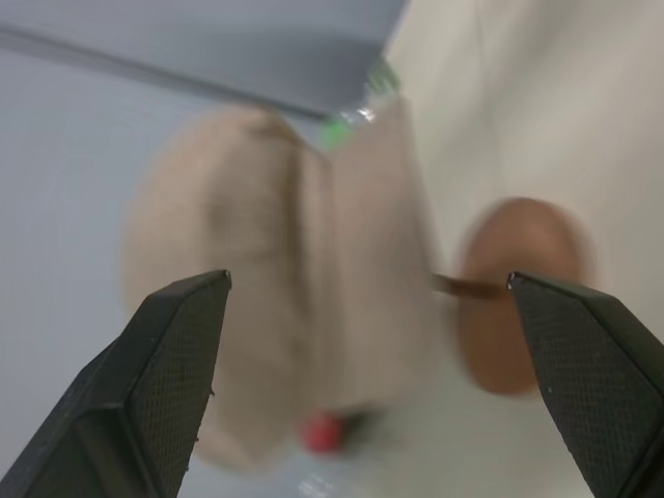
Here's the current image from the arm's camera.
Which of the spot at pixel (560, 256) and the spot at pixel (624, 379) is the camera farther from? The spot at pixel (560, 256).
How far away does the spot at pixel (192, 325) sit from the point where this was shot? 79 mm.
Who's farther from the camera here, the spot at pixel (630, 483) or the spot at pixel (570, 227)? The spot at pixel (570, 227).
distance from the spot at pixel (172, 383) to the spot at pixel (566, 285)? 80 mm.
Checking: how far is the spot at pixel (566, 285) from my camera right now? 86 mm.
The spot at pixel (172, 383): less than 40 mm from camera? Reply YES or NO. NO.
